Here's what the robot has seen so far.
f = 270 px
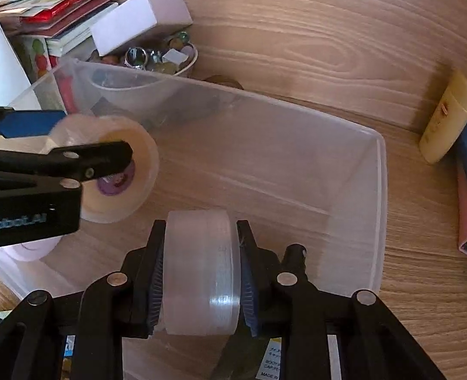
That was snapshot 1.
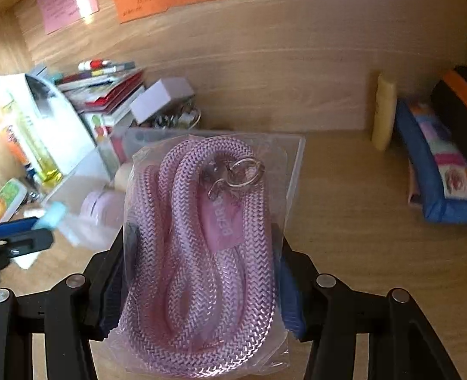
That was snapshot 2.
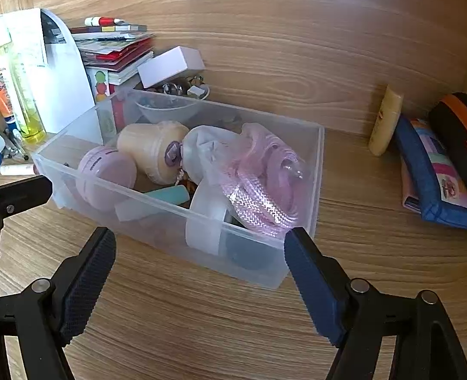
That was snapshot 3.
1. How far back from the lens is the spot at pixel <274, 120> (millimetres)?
It's roughly 276mm from the lens.
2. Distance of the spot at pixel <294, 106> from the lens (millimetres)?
I'd estimate 385mm.
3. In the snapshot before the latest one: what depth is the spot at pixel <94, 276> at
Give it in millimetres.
About 78mm from the camera.
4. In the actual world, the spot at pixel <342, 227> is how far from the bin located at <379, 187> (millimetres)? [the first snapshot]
Roughly 51mm in a straight line.
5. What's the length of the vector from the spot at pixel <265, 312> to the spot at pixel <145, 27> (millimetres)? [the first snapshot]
They're about 208mm apart.
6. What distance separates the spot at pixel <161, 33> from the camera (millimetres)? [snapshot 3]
342mm, roughly.
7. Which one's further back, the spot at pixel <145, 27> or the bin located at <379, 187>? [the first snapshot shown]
The spot at pixel <145, 27>, I'd say.
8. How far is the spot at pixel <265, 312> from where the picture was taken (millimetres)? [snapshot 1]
Maybe 73mm.
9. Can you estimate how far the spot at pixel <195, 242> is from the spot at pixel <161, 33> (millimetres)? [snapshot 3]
322mm or so.
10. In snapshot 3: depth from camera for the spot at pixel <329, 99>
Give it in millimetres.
366mm.
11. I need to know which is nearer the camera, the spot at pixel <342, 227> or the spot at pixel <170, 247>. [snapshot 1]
Pretty sure it's the spot at pixel <170, 247>.
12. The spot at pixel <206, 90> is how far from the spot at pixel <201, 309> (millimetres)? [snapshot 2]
350mm or so.
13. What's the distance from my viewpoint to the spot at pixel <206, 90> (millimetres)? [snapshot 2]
Maybe 385mm.
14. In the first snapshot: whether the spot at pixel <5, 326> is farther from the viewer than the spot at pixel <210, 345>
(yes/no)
no
